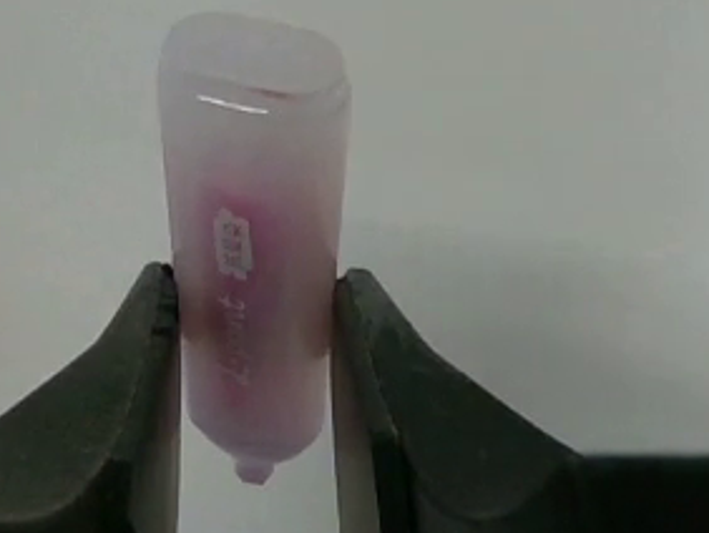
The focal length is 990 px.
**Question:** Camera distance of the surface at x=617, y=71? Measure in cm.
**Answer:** 33.4

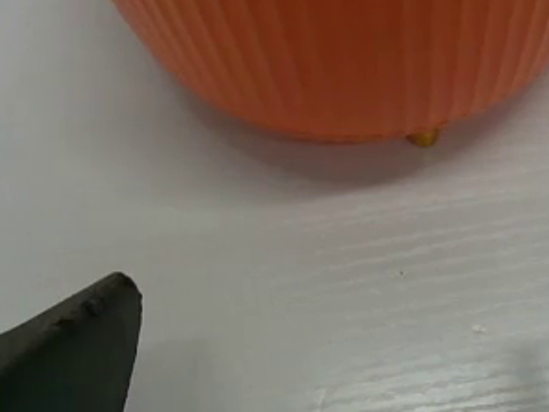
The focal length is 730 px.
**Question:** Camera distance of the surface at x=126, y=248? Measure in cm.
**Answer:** 20.9

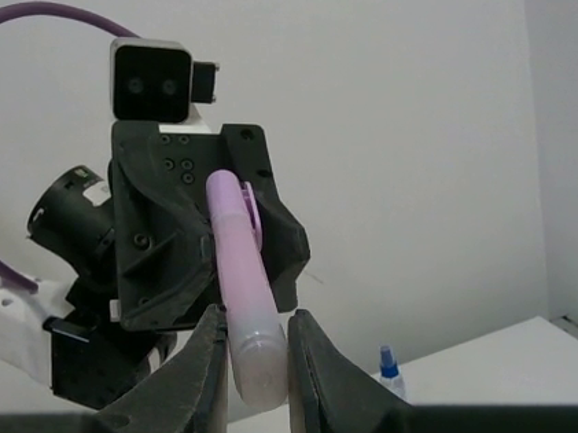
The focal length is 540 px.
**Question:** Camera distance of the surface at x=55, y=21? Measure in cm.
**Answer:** 69.9

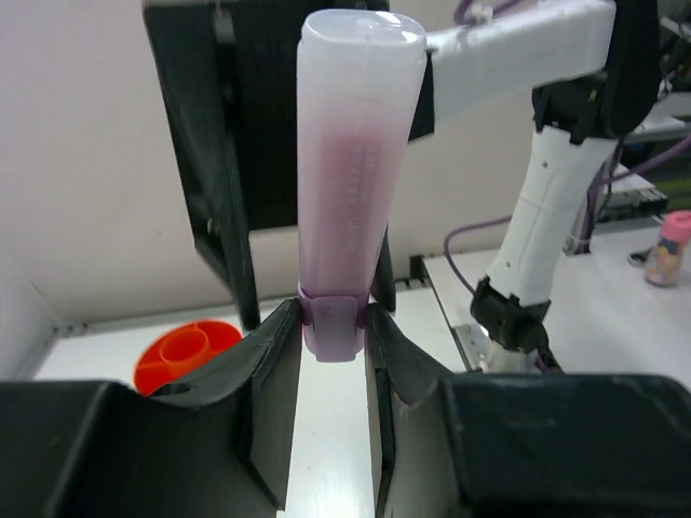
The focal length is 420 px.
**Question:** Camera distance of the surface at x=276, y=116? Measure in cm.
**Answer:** 17.4

